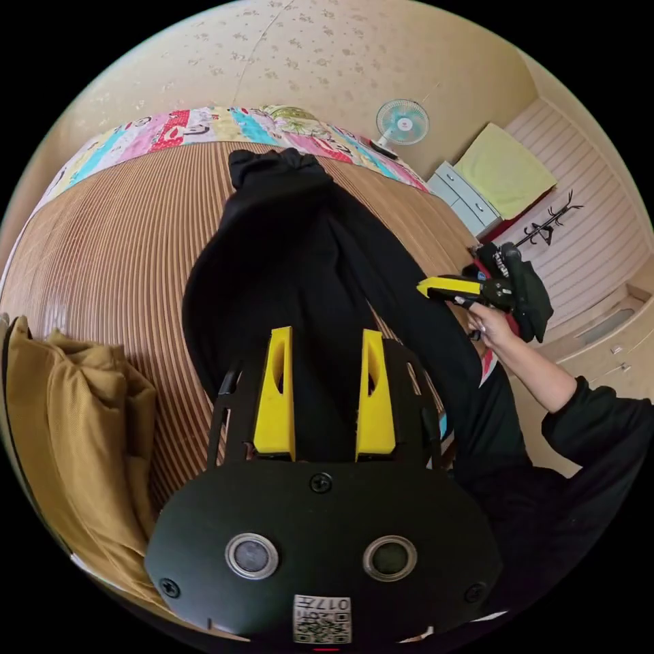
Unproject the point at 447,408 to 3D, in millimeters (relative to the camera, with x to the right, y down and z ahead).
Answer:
(212, 135, 293)

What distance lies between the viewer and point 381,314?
30.9 cm

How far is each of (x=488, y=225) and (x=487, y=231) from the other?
0.271 feet

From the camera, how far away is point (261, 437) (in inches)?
2.46

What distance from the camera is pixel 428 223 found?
652 mm

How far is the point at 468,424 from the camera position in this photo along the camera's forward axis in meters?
0.447

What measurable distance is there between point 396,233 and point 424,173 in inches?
83.80

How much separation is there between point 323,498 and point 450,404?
0.345 meters

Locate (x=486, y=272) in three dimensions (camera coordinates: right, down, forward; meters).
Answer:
(0.550, -0.216, 0.520)

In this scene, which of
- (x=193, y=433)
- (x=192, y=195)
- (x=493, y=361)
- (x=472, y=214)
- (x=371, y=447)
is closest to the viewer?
(x=371, y=447)

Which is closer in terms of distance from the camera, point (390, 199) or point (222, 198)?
point (222, 198)

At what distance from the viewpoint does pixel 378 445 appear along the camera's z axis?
61 millimetres

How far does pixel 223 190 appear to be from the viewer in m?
0.278

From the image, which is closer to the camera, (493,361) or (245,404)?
(245,404)

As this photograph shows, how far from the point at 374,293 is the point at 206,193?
1.208ft

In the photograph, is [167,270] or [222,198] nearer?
[167,270]

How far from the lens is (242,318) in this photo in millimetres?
211

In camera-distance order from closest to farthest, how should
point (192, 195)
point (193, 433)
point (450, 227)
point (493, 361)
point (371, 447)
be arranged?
1. point (371, 447)
2. point (193, 433)
3. point (192, 195)
4. point (493, 361)
5. point (450, 227)

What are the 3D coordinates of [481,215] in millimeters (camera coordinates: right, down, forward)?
(1588, -1235, 1396)

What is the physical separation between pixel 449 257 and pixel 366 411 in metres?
0.762

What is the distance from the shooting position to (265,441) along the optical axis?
0.202 ft

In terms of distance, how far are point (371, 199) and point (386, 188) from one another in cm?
22.0

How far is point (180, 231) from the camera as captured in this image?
215 mm
